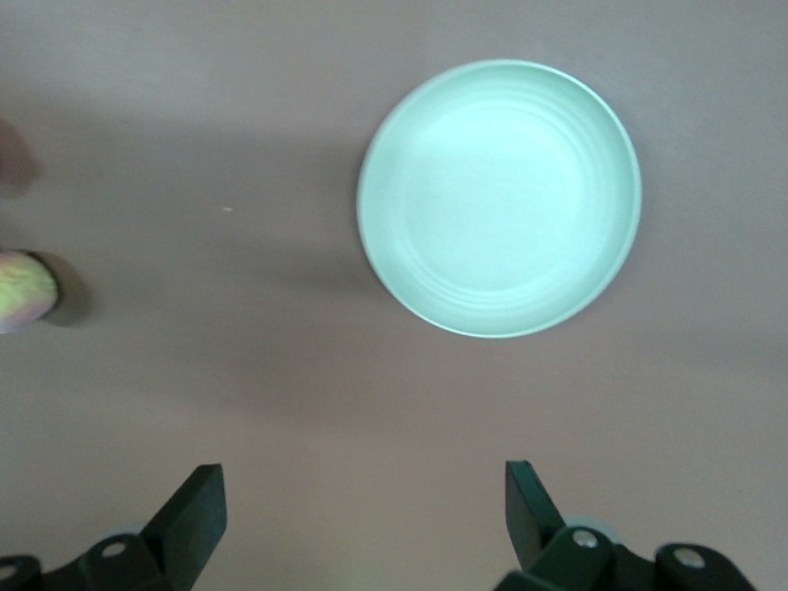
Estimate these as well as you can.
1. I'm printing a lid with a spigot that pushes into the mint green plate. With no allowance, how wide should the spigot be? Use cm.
21.3
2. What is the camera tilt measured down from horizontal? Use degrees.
70
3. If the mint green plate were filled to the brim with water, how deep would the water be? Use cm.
1.5
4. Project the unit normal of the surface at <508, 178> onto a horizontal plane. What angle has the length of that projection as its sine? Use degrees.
1
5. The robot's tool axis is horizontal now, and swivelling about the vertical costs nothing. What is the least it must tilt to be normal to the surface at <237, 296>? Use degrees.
90
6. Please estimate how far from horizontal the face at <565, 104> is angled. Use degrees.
21
